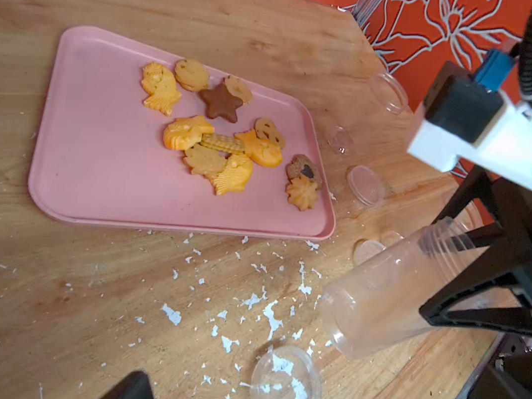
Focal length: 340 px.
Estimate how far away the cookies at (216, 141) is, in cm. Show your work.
Actual span ≈ 4.8 cm
Edge pixels: (201, 138), (244, 148)
Span in the image = sqrt((244 - 201)^2 + (148 - 138)^2) = 44 px
Depth = focal length * actual span / span in the image = 340 * 4.8 / 44 = 37.1 cm
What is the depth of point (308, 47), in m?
0.64
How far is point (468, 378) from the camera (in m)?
0.45
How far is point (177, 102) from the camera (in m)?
0.39
